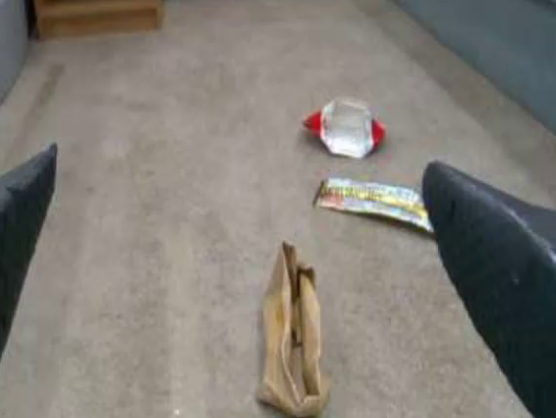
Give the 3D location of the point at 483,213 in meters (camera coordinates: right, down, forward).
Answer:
(0.045, 0.001, 0.116)

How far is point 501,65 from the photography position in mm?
1165

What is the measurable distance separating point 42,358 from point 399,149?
708mm

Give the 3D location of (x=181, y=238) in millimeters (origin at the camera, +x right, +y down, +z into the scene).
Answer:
(-157, 35, 759)

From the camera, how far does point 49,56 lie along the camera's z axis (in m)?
1.322

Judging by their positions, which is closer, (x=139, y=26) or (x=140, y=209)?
(x=140, y=209)

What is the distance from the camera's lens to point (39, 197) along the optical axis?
0.412 ft

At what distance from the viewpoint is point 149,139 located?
98.2 cm

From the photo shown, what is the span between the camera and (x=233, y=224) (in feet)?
2.592

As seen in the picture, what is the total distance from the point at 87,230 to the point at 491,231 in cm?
74.0

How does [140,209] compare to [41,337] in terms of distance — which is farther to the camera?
[140,209]

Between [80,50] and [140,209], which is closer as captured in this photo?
[140,209]

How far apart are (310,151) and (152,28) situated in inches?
31.89

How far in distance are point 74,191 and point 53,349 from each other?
0.309m

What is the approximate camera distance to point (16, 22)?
119.2cm

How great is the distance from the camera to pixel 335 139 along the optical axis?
95.2 cm

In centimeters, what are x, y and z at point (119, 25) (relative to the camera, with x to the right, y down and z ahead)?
(-51.5, -44.9, 147.8)

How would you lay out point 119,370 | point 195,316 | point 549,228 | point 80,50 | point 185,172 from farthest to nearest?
point 80,50
point 185,172
point 195,316
point 119,370
point 549,228

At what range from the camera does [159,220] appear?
786 millimetres

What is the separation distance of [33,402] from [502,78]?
108.8 centimetres

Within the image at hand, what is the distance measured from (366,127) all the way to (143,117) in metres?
0.487

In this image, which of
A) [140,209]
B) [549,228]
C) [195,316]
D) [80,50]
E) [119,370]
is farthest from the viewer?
[80,50]

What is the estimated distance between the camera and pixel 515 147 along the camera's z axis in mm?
999
